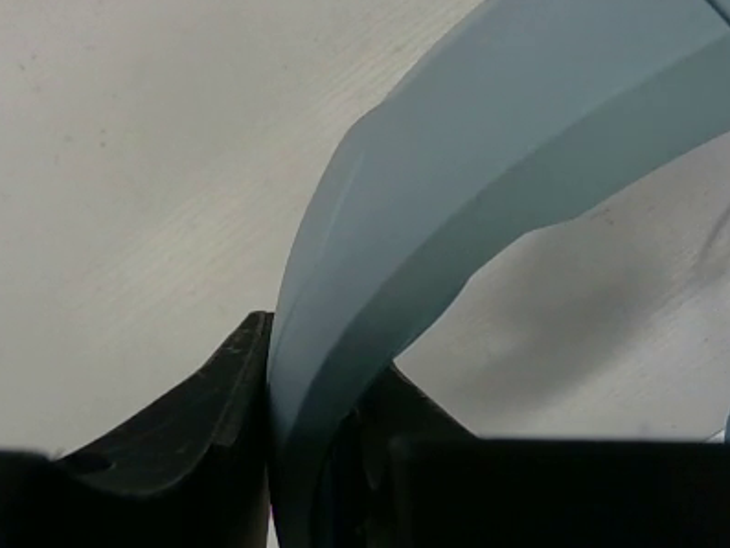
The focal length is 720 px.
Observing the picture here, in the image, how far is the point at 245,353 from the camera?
11.5 centimetres

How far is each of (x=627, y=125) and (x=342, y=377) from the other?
46mm

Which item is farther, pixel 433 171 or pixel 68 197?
pixel 68 197

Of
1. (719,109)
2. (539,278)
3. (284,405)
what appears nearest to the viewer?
(719,109)

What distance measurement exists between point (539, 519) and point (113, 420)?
0.360m

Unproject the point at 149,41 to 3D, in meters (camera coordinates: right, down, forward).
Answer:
(-0.107, -0.116, 0.350)

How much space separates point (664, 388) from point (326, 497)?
28.8 cm

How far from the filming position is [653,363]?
1.145ft

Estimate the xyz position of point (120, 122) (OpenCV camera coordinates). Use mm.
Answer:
(-123, -76, 352)

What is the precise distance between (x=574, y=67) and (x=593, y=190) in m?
0.012

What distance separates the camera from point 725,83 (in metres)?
0.065

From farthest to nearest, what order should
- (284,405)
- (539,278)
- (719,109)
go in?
(539,278) → (284,405) → (719,109)

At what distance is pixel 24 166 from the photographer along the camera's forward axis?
35.5 centimetres

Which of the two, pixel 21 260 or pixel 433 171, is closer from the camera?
pixel 433 171

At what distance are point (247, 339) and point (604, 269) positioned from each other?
0.261 m

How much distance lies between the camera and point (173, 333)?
35.6 cm

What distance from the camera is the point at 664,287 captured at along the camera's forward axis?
13.66 inches

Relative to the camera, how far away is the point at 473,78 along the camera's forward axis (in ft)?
0.263

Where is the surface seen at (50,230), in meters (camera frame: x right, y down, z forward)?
(-0.159, -0.022, 0.356)

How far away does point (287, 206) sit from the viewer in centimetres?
35.2

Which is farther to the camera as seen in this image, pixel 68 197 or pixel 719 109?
pixel 68 197

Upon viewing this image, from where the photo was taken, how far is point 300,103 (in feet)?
1.143

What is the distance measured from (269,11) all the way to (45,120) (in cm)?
12.6
